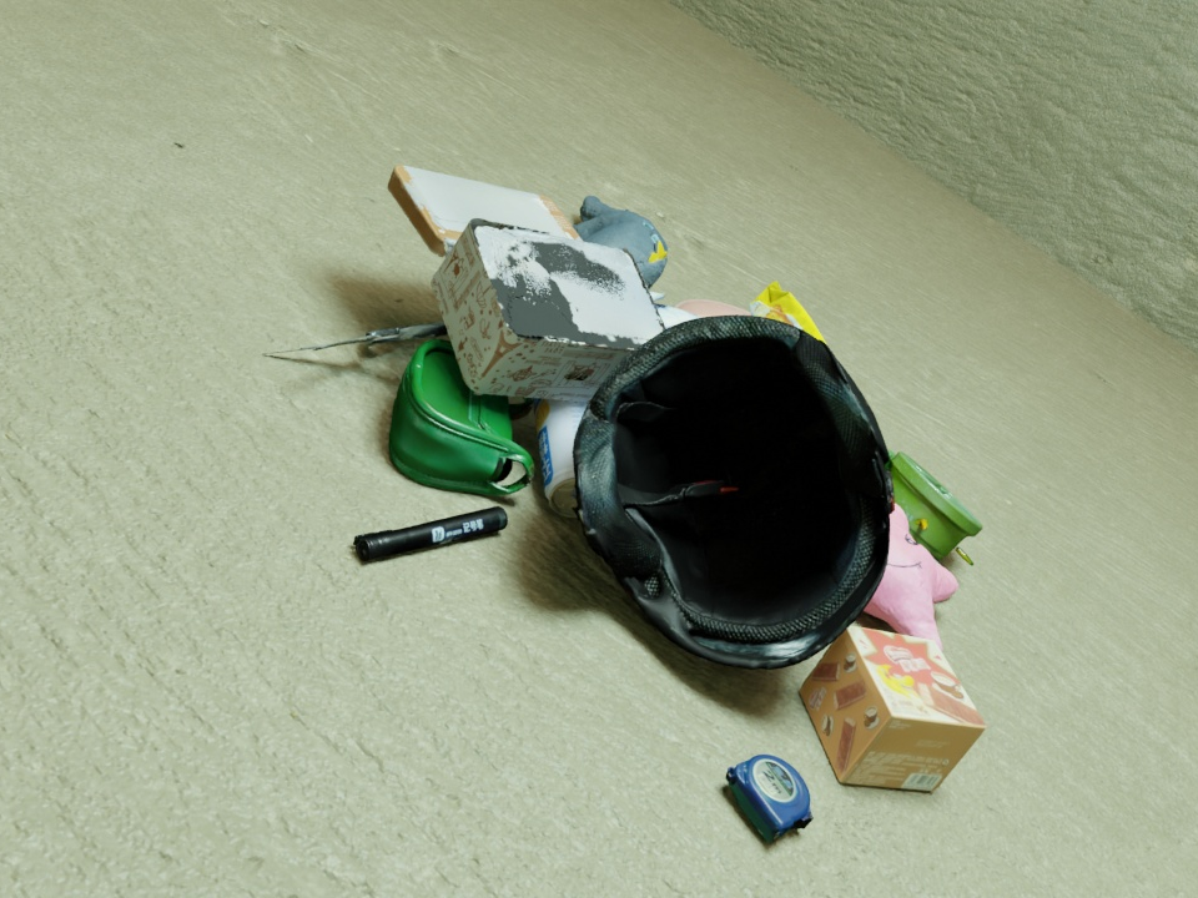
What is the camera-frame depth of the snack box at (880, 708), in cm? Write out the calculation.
Edge pixels: (804, 708), (976, 708)
Actual size across the view: about 13.3 cm
Size in pixels = 976 - 804 = 172 px
Focal length: about 1150 px
Depth = focal length * actual size / size in pixels = 1150 * 13.3 / 172 = 88.9 cm
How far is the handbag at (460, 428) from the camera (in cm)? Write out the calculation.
Edge pixels: (446, 340), (446, 491)
Actual size across the view: about 12.5 cm
Size in pixels = 491 - 340 = 151 px
Depth = focal length * actual size / size in pixels = 1150 * 12.5 / 151 = 95.2 cm
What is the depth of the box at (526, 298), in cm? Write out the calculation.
Edge pixels: (394, 170), (660, 332)
Actual size across the view: about 27.4 cm
Size in pixels = sqrt((660 - 394)^2 + (332 - 170)^2) = 311 px
Depth = focal length * actual size / size in pixels = 1150 * 27.4 / 311 = 101.3 cm
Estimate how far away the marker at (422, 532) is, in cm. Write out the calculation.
Edge pixels: (354, 551), (508, 518)
Actual size across the view: about 11.8 cm
Size in pixels = sqrt((508 - 354)^2 + (551 - 518)^2) = 157 px
Depth = focal length * actual size / size in pixels = 1150 * 11.8 / 157 = 86.4 cm
